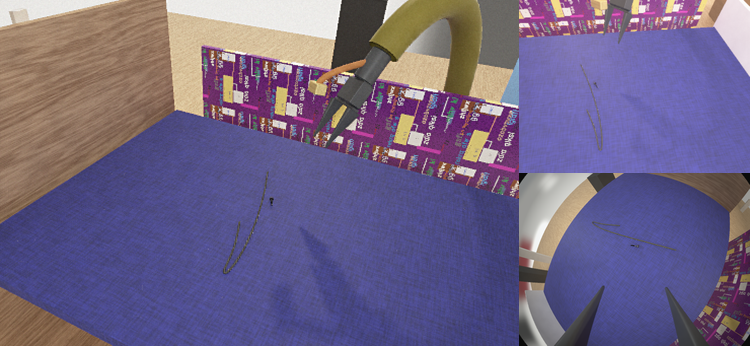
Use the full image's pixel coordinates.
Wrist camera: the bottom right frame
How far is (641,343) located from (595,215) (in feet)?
1.90

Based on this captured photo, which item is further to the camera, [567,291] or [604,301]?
[567,291]

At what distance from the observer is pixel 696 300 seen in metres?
0.20

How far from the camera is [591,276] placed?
0.29 metres

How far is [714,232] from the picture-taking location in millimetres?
222

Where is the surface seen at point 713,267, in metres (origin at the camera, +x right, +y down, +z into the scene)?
(0.270, 0.027, 0.206)

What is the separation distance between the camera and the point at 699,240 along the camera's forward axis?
0.764 ft

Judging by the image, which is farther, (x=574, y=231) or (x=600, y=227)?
(x=574, y=231)

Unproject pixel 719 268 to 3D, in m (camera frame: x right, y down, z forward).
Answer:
(0.308, 0.031, 0.197)

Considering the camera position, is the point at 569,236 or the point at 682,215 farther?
the point at 569,236

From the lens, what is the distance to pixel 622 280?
0.26 m

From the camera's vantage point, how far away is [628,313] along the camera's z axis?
23.7cm

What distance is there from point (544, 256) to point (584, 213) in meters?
2.03

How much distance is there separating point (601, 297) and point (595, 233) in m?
0.26

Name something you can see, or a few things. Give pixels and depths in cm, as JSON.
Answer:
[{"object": "bolt", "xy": [635, 246], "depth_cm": 26.7}]

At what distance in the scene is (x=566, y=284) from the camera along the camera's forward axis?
1.015ft

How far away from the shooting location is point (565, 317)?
0.923 feet

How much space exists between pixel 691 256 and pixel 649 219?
19.3cm
